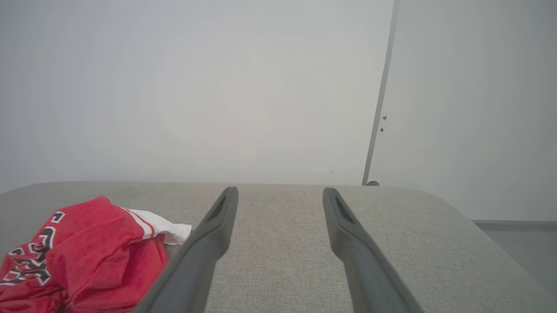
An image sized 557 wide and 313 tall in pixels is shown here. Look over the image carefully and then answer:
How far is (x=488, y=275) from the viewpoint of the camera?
278 mm

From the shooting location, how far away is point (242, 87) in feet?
1.872

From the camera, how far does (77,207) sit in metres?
0.243

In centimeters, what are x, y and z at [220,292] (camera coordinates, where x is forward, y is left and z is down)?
(24.9, 6.7, 15.9)

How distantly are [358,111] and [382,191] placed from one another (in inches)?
8.90

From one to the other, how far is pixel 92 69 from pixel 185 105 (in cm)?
26.0

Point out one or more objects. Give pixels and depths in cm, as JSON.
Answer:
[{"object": "shirt", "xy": [82, 251], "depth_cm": 19.9}]

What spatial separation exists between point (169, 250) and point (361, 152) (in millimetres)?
536

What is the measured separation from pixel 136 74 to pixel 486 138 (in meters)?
1.019

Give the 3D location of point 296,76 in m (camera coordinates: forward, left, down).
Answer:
(0.555, -0.047, -0.204)

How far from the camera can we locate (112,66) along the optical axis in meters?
0.558

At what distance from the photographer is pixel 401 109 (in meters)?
0.615

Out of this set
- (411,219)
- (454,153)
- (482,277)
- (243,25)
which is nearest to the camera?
(482,277)

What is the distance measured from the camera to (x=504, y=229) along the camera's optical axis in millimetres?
785

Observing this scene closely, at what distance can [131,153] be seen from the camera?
0.663m

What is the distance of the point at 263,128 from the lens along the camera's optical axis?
24.21 inches

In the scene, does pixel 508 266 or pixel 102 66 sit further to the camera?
pixel 102 66

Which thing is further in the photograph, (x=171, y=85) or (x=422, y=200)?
(x=171, y=85)
